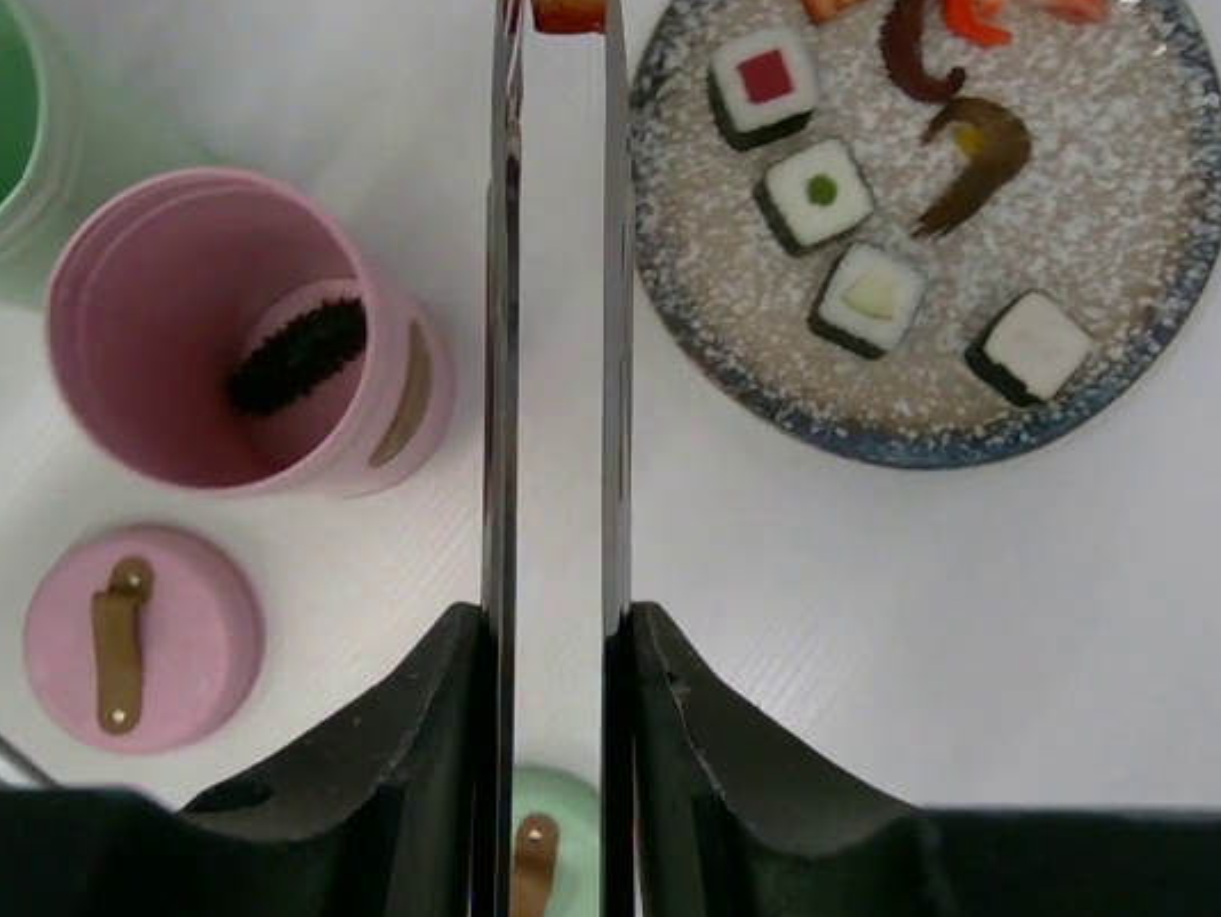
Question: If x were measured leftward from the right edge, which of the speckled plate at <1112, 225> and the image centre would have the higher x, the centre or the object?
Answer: the centre

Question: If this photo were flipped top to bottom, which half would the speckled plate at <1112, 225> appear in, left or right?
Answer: right

